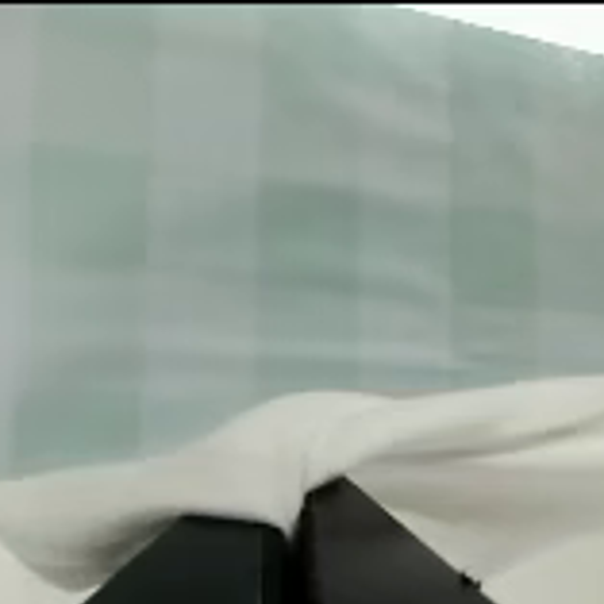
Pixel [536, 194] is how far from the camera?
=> Depth: 0.376m.
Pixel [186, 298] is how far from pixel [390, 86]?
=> Looks like 0.118m.
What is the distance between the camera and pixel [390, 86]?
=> The depth is 0.360m.
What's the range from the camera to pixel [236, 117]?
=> It's about 0.334m away.
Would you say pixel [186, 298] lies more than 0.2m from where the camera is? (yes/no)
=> yes
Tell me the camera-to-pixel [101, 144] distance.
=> Approximately 0.315m.
